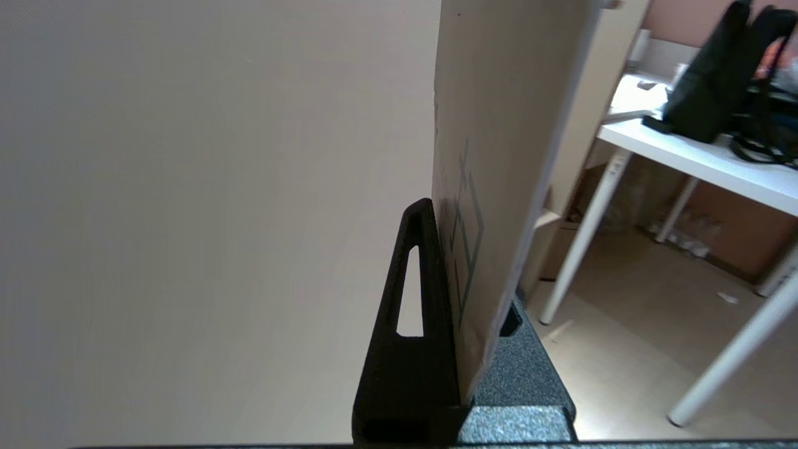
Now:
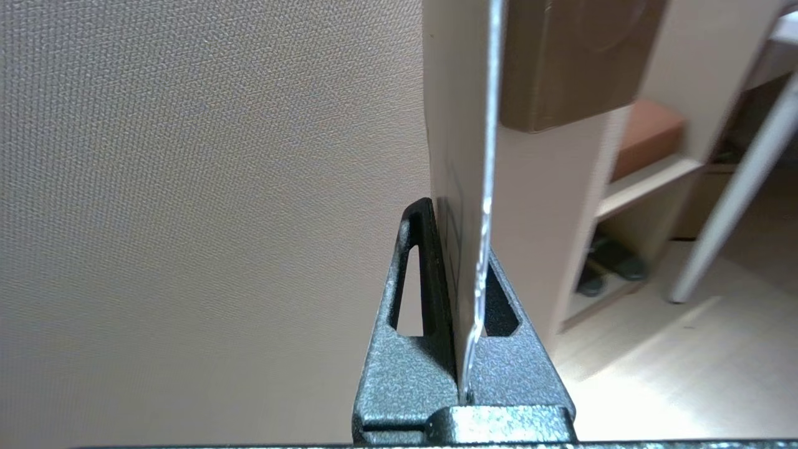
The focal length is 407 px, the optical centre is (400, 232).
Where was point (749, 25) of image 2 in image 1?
[585, 128]
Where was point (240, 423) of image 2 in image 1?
[333, 296]
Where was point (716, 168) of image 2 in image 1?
[567, 225]
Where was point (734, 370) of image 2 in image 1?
[582, 370]
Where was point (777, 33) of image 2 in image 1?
[600, 134]
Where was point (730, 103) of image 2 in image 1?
[576, 176]
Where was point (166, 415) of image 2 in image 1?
[308, 274]
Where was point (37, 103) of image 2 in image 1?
[362, 89]
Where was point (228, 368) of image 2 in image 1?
[347, 249]
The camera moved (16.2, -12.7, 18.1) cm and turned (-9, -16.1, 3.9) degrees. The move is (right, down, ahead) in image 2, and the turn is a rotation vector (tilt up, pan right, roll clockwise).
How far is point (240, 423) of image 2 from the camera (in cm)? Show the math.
Match in image 1: (333, 296)
Lens distortion: small
Without the rotation = (333, 296) rotated by (9, 16.1, -3.9) degrees = (451, 231)
Disparity in x = 451 - 240 = 211 px
Pixels from centre = 451 - 400 = 51 px
Depth = (focal length * move right - pixels from centre * move ahead) / disparity = (407 * 16.2 - 51 * 18.1) / 211 = (6593.4 - 923.1) / 211 = 5670.3 / 211 = 26.9 cm
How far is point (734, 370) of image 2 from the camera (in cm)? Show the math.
Match in image 1: (582, 370)
Lens distortion: small
Without the rotation = (582, 370) rotated by (9, 16.1, -3.9) degrees = (740, 302)
Disparity in y = 302 - 370 = -68 px
Pixels from centre = 302 - 232 = 70 px
Depth = (focal length * move down - pixels from centre * move ahead) / disparity = (407 * (-12.7) - 70 * 18.1) / (-68) = (-5168.9 - 1267) / (-68) = -6435.9 / (-68) = 94.6 cm
